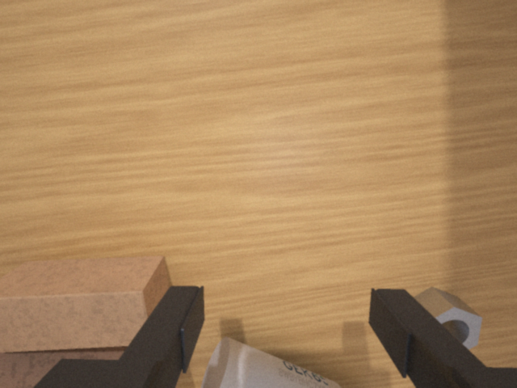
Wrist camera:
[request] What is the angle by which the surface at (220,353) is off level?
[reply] 90°.
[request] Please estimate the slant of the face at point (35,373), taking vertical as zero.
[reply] 0°.
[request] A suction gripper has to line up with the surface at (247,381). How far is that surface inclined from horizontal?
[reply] 54°.
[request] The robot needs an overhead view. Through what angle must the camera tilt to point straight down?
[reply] 17°.
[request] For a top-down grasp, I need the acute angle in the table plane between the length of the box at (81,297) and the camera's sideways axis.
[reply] 1°.
